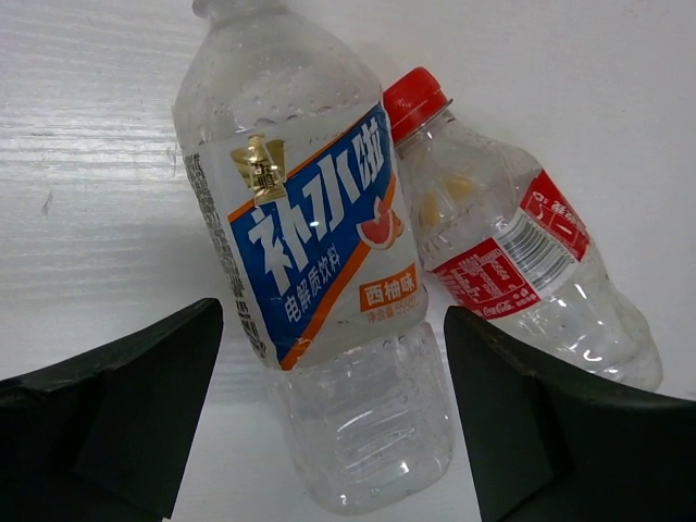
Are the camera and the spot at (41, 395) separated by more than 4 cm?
Yes

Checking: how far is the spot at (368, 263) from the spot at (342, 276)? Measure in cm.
0.9

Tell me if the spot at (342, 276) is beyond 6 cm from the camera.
Yes

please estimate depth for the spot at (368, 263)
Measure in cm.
12.7

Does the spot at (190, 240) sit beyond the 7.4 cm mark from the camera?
Yes

